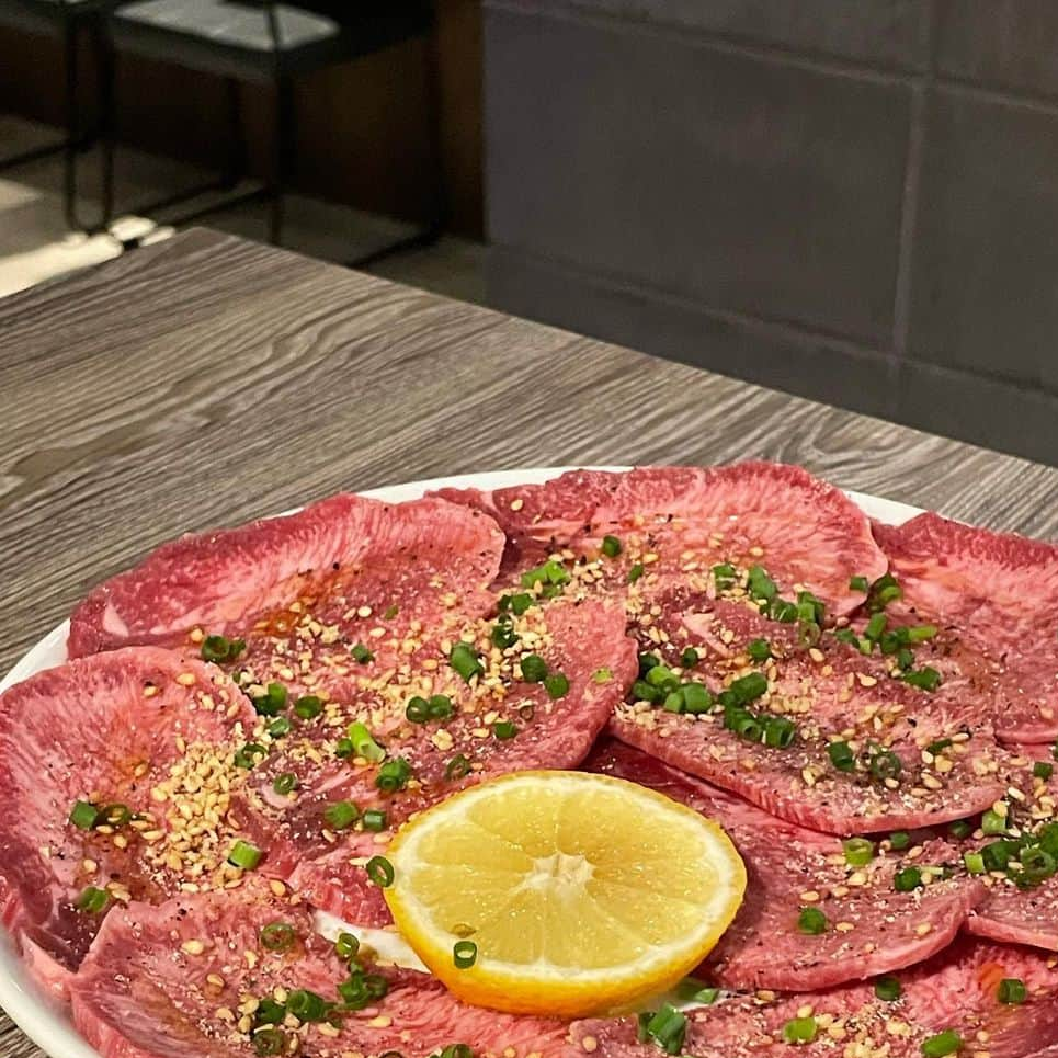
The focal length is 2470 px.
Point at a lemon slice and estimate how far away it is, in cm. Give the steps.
Location: (562, 892)
Edge pixels: (388, 892), (743, 890)
Span in pixels = √((743 - 388)² + (892 - 890)²) = 355 px
True span ≈ 5.9 cm
Distance = focal length · true span / span in pixels = 2470 · 5.9 / 355 = 41.1 cm
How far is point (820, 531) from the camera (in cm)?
52.5
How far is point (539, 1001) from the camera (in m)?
0.398
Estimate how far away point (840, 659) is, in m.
0.494
